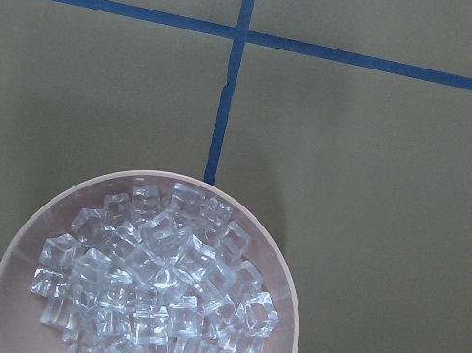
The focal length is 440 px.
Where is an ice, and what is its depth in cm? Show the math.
Position in the image: (61, 251)
Edges: (48, 267), (72, 236)
Size in the image = sqrt((72 - 48)**2 + (267 - 236)**2) = 39 px
Real size ~ 2.8 cm
Distance from the camera = focal length * real size / size in the image = 440 * 2.8 / 39 = 31.6 cm
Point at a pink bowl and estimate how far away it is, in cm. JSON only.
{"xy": [27, 350], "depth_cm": 31.7}
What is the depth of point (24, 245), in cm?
29.6
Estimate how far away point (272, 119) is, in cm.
38.0
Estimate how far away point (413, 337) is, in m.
0.38
